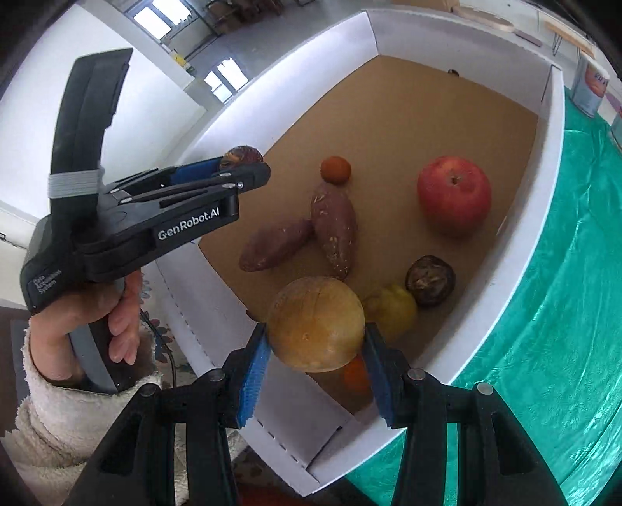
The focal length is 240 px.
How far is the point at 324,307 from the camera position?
10.1 centimetres

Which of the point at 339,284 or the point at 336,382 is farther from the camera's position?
the point at 336,382

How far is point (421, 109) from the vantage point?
229mm

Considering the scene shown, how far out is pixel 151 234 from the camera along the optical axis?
78 millimetres

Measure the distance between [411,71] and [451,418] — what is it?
40.6 centimetres

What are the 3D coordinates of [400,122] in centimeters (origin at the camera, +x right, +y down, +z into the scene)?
(10.3, -17.3, 23.5)

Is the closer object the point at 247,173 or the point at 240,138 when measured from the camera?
the point at 247,173

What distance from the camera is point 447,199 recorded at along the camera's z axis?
0.501 ft

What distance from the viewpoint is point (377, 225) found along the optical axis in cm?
21.8

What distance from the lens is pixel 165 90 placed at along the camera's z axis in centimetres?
111.7

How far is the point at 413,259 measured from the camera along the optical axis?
199mm

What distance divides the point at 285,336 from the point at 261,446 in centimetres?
7.6

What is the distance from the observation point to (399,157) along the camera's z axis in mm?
225

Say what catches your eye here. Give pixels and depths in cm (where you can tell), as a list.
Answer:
- yellow fruit [393, 310]: 15.5 cm
- red apple [453, 195]: 14.9 cm
- round yellow-brown fruit [311, 308]: 10.1 cm
- green cloth [564, 331]

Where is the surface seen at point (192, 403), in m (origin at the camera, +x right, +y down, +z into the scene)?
(-0.039, 0.044, 0.061)

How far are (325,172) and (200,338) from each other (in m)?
0.191

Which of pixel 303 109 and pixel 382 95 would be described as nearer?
pixel 382 95

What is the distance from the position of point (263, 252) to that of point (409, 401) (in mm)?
182
